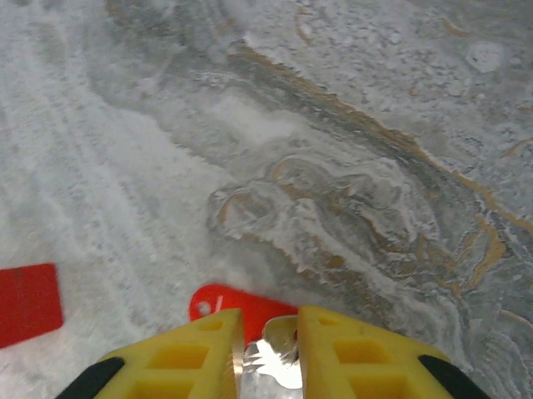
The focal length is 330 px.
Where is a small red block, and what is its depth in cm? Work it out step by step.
Pixel: (30, 302)
Edge pixels: (22, 267), (32, 337)
Apparent size = √((32 − 22)² + (337 − 267)²) = 71 px
Real size ≈ 2.9 cm
Distance = focal length × real size / apparent size = 330 × 2.9 / 71 = 13.5 cm
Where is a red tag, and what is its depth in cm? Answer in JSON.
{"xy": [213, 298], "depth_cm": 12.4}
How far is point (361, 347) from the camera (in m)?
0.072
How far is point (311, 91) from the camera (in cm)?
12.0
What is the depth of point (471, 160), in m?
0.105
